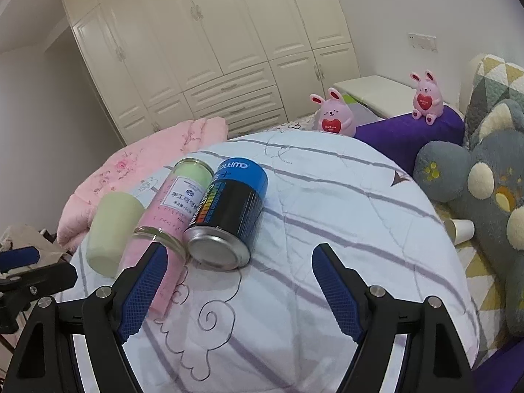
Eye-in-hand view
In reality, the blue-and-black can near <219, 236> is 0.054 m wide.
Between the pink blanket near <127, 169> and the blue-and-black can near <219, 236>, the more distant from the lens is the pink blanket.
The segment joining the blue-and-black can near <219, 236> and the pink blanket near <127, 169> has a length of 1.133 m.
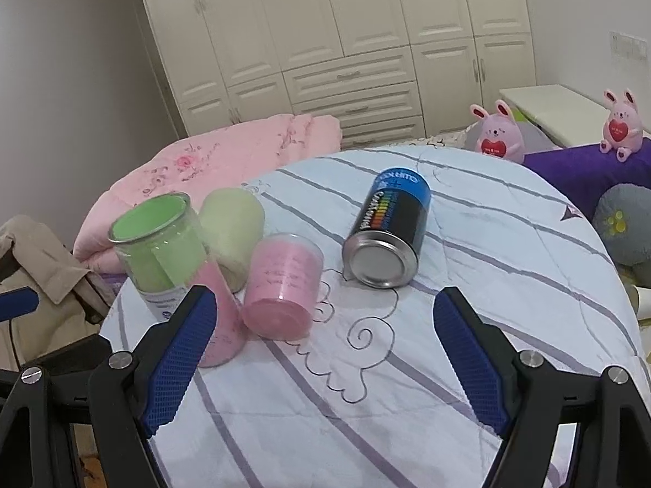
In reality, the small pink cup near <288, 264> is 0.054 m wide.
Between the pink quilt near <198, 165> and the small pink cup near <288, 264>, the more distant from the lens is the pink quilt.
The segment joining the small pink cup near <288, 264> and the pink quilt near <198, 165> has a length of 1.111 m.
